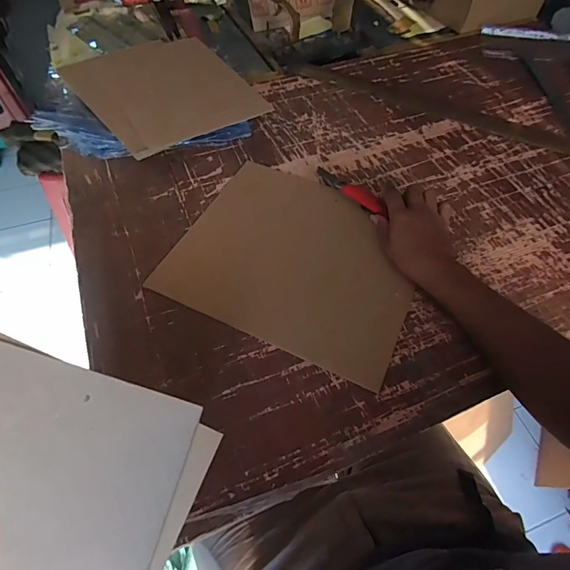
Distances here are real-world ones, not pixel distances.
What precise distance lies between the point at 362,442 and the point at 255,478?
0.401 ft

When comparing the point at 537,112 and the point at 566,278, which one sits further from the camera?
the point at 537,112

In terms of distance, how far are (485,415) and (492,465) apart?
0.703 feet

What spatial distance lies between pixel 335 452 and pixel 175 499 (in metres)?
0.174

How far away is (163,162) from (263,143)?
187 mm

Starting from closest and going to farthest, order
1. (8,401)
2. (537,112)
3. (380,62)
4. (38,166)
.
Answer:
(8,401), (537,112), (380,62), (38,166)

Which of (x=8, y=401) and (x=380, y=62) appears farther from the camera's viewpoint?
(x=380, y=62)

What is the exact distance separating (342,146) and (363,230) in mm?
225

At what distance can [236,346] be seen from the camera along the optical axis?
0.489 metres

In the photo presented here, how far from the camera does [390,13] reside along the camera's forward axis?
110.7 centimetres

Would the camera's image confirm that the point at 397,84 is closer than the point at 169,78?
No

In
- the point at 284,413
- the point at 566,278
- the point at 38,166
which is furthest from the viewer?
the point at 38,166

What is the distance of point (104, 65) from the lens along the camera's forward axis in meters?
0.706

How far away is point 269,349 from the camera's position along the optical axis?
19.21 inches

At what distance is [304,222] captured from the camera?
0.614 meters

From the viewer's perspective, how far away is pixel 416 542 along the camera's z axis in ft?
1.647

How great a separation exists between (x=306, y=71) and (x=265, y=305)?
637 mm

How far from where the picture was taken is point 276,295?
1.826ft

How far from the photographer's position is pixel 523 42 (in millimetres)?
948

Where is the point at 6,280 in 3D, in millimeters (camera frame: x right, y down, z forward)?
(-1292, -27, 1808)

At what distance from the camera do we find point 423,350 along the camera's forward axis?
488 millimetres

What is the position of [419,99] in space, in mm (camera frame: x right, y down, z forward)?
(289, -399, 813)

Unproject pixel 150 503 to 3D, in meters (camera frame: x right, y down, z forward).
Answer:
(-0.112, 0.182, 0.329)
